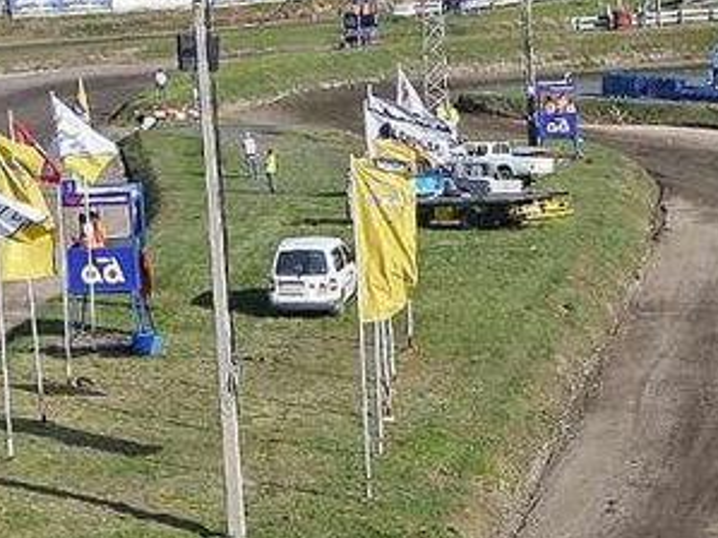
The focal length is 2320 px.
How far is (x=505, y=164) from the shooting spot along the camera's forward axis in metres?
66.1

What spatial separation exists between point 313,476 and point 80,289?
9781mm

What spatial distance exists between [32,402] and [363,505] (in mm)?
9941

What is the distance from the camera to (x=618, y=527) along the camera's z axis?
37.7 meters

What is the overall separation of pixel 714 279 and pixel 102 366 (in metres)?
17.3

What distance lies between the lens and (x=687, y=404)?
148 ft

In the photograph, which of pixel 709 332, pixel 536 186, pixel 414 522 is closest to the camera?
pixel 414 522

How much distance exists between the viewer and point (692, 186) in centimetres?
7215

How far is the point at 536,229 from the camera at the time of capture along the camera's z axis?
60317mm

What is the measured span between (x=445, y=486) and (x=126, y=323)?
47.7ft

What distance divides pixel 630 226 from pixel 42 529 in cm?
2992

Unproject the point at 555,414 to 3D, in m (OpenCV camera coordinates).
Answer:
(3.71, 2.74, 44.21)

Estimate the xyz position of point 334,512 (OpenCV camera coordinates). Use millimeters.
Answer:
(-376, 3768, 35997)

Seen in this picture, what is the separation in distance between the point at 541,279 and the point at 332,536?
19168mm

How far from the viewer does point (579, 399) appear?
150ft

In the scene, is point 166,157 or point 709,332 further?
point 166,157

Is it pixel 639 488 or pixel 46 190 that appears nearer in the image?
pixel 639 488

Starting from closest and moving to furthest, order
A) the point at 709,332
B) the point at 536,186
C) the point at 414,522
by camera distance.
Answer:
the point at 414,522 → the point at 709,332 → the point at 536,186

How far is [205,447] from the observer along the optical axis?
132 ft

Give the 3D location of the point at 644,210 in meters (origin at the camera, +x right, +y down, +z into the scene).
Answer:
(8.13, -1.68, 66.78)

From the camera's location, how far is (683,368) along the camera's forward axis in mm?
47973

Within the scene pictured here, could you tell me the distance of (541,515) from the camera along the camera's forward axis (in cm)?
3849

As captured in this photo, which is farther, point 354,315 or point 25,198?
point 354,315
